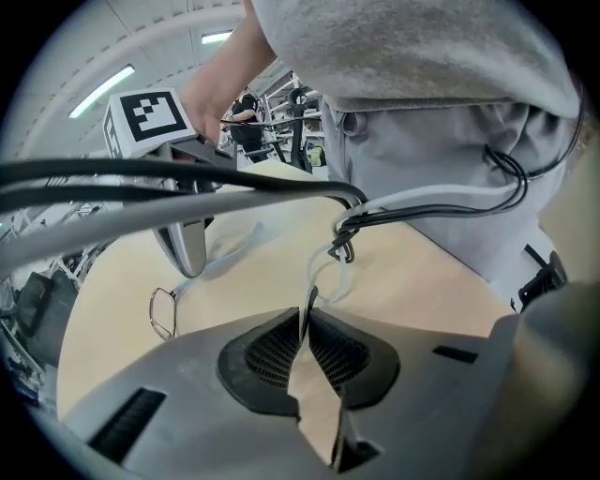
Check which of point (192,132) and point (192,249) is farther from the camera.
point (192,249)
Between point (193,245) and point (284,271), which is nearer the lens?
point (193,245)
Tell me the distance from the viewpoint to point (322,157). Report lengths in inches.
96.4 inches
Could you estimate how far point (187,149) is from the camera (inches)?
3.4 inches
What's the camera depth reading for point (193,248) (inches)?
4.6 inches
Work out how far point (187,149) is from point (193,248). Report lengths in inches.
3.5 inches
